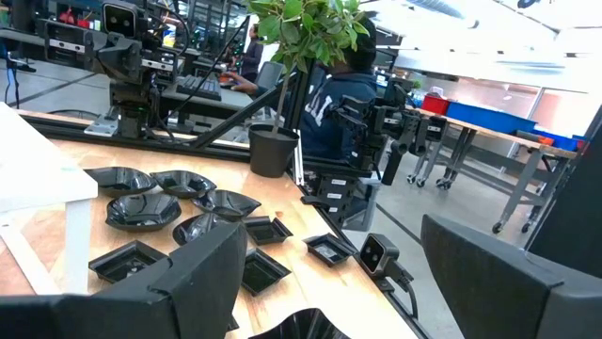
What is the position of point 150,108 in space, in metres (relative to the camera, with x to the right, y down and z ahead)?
(-0.334, -0.140, 0.662)

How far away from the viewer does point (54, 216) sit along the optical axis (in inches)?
14.84

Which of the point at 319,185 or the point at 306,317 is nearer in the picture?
the point at 306,317

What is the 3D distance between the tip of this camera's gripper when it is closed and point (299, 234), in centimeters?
39.8

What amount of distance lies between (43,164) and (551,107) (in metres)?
4.968

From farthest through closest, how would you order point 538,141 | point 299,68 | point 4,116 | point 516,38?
point 516,38
point 538,141
point 299,68
point 4,116

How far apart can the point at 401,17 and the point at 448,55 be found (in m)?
0.880

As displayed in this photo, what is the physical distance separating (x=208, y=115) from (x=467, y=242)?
1.116 metres

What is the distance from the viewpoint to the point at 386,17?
14.721 feet

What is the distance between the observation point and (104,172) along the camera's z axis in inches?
18.45

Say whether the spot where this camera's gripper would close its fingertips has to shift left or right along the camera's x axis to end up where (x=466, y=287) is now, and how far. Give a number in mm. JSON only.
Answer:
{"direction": "right", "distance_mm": 34}

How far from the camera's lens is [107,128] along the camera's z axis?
0.673m

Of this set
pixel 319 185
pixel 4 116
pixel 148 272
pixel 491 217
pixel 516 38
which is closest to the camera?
pixel 148 272

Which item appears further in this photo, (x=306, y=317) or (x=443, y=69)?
(x=443, y=69)

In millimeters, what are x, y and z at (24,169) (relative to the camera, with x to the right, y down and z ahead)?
(-186, -3, 200)

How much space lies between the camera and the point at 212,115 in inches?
43.46

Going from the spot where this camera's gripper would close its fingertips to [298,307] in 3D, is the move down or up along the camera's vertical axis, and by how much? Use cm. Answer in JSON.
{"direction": "down", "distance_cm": 13.2}

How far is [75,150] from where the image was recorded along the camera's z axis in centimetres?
57.2

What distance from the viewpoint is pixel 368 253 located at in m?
0.431

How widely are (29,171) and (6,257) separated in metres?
0.176

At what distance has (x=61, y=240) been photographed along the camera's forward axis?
340 millimetres

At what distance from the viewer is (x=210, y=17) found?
10.717ft

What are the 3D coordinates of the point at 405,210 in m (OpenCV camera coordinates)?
(0.851, 0.313, 2.532)

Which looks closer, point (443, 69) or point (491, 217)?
point (491, 217)

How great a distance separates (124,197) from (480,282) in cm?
44.7

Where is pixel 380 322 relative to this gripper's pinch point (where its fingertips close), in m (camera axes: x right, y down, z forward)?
(0.079, 0.155, 0.242)

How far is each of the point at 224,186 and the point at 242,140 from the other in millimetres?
244
